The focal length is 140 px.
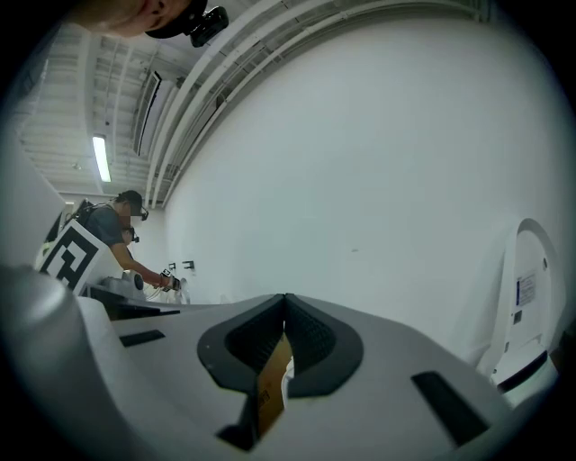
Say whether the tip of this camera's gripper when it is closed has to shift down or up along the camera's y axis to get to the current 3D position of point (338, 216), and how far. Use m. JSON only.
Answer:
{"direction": "up", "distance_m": 0.108}

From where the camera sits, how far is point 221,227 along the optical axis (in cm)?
100.6

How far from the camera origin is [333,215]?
53.0cm

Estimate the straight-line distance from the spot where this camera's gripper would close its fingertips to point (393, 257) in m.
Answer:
0.476

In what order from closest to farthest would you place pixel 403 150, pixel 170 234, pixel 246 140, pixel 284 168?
1. pixel 403 150
2. pixel 284 168
3. pixel 246 140
4. pixel 170 234

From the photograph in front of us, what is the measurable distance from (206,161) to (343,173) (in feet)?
4.720

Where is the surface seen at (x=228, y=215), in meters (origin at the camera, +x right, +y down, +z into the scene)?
(-0.450, -0.110, 0.955)

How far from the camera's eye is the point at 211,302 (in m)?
1.172

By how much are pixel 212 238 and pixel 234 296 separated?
53.4 cm

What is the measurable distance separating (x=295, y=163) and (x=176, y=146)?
74.76 inches

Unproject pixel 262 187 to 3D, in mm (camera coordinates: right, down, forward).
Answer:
(-152, -246, 755)

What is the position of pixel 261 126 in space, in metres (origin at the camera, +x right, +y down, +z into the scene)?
(-0.184, -0.700, 0.776)

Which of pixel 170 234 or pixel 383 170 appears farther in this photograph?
pixel 170 234

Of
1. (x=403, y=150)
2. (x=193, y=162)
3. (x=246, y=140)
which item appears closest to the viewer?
(x=403, y=150)

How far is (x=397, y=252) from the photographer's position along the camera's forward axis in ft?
1.294

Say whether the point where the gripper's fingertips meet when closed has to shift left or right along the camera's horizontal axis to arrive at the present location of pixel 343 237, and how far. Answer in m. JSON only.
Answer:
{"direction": "right", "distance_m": 0.219}

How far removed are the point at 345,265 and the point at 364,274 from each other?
0.082 meters

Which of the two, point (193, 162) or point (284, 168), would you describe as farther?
point (193, 162)

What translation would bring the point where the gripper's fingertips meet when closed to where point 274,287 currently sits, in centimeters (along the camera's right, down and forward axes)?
(-6.8, 25.7, 59.5)

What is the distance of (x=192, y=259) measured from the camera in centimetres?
144.8

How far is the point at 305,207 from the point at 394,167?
15.45 inches

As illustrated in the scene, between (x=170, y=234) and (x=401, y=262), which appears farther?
(x=170, y=234)

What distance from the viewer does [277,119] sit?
70.0 centimetres

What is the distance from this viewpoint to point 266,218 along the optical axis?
73.3cm

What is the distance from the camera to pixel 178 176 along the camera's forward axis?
71.79 inches

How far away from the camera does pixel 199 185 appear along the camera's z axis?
132.8cm

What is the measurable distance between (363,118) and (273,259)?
0.795 m
